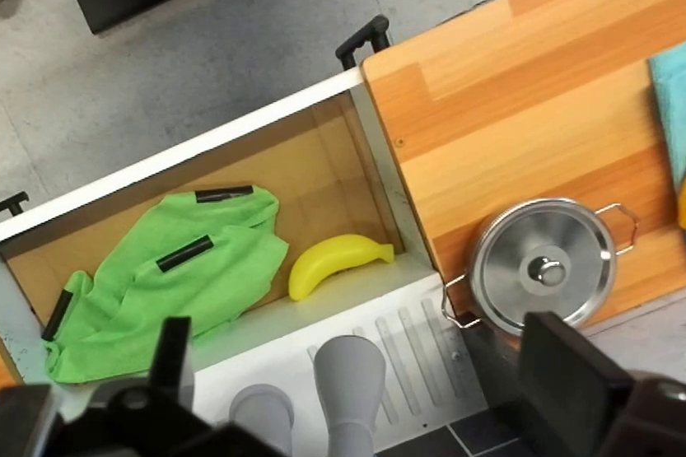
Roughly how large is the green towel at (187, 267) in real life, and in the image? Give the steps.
Physical span ≈ 24.8 cm
Opposite edges: (50, 376), (276, 198)
Span in the image = √((276 - 50)² + (376 - 198)²) = 288 px
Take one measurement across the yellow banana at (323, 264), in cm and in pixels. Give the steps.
Physical span ≈ 8.0 cm
Opposite edges: (289, 279), (377, 243)
Span in the image = √((377 - 289)² + (279 - 243)²) = 95 px
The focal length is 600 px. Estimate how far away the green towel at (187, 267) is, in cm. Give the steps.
Distance = focal length · physical span / span in the image = 600 · 24.8 / 288 = 51.7 cm
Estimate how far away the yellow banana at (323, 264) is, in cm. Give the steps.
Distance = focal length · physical span / span in the image = 600 · 8.0 / 95 = 50.5 cm
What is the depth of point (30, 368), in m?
0.496
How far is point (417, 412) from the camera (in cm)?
46.9
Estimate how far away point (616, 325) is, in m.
0.441
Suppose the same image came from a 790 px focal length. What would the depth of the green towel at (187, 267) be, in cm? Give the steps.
Distance = focal length · physical span / span in the image = 790 · 24.8 / 288 = 68.0 cm
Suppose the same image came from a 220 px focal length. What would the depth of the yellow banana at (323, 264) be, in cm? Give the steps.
Distance = focal length · physical span / span in the image = 220 · 8.0 / 95 = 18.5 cm
